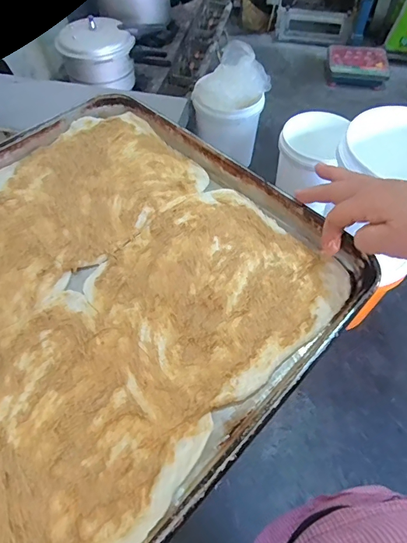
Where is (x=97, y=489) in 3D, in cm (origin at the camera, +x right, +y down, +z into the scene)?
(-7.3, 15.0, 27.5)

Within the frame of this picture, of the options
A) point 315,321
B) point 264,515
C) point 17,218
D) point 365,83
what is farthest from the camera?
point 365,83

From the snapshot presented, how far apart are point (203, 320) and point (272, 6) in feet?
8.81

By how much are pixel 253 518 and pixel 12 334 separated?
103.8cm

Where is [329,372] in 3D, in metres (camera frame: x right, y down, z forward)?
(0.419, 0.335, 1.333)

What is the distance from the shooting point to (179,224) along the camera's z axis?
408 millimetres

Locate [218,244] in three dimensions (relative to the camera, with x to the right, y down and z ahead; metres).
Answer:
(0.015, -0.027, 0.395)

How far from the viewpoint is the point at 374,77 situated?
223.5 cm

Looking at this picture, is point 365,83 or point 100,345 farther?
point 365,83

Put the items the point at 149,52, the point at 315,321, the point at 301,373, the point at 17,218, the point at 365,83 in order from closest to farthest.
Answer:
the point at 301,373 < the point at 315,321 < the point at 17,218 < the point at 149,52 < the point at 365,83

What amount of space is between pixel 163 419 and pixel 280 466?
40.07 inches

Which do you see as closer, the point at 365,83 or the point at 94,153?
the point at 94,153

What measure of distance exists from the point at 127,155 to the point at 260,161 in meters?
1.77

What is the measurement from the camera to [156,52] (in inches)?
60.24

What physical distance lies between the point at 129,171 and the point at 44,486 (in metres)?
0.32

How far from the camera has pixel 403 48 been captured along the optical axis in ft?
7.53

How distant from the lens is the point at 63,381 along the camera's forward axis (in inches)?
12.47

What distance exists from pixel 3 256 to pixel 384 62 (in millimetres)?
2502

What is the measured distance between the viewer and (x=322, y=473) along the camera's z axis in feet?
3.85

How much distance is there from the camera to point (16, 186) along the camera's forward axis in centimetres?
43.9

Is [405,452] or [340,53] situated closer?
[405,452]

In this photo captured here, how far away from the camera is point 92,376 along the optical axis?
31.9 centimetres

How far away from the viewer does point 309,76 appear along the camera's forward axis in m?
2.30
